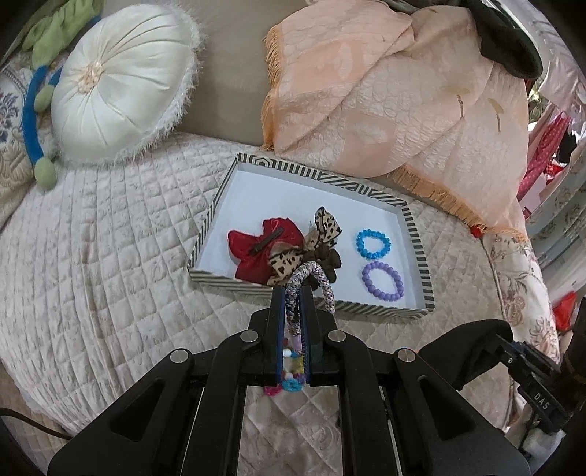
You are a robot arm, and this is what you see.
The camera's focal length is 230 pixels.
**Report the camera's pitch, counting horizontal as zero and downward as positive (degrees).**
50

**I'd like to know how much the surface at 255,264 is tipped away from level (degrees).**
6

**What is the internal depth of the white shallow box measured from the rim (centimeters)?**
3.2

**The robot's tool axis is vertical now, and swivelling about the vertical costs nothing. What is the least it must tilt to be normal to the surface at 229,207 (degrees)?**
3

